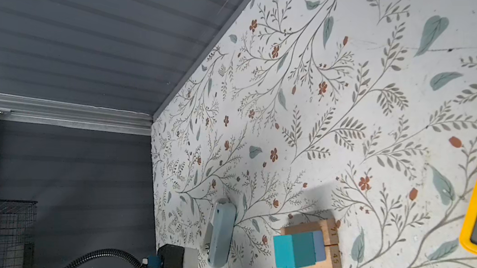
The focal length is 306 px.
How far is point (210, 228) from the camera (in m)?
0.501
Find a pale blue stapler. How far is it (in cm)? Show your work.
Pixel: (221, 238)
Endpoints: (211, 266), (224, 198)
Size in pixels = √((224 − 211)² + (266 − 198)²) = 69 px
Real size ≈ 10.4 cm
Depth = focal length × real size ÷ size in pixels = 306 × 10.4 ÷ 69 = 46.1 cm
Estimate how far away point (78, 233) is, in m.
0.765
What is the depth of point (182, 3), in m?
0.523
